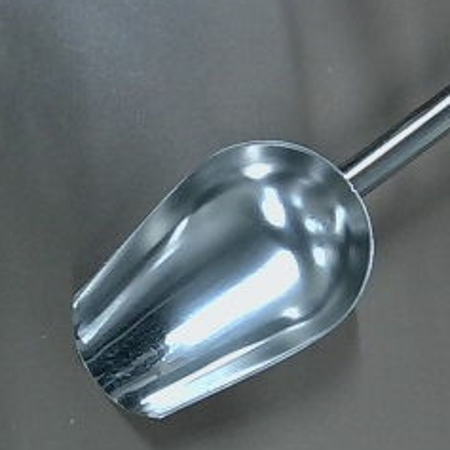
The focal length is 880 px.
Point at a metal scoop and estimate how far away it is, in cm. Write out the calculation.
Location: (249, 262)
Endpoints: (238, 144), (361, 291)
Size in the image = sqrt((361 - 238)^2 + (291 - 144)^2) = 192 px
True size ≈ 8.8 cm
Distance from the camera = focal length * true size / size in the image = 880 * 8.8 / 192 = 40.3 cm
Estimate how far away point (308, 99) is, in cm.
46.0
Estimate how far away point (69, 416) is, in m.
0.420
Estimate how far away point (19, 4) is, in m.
0.463
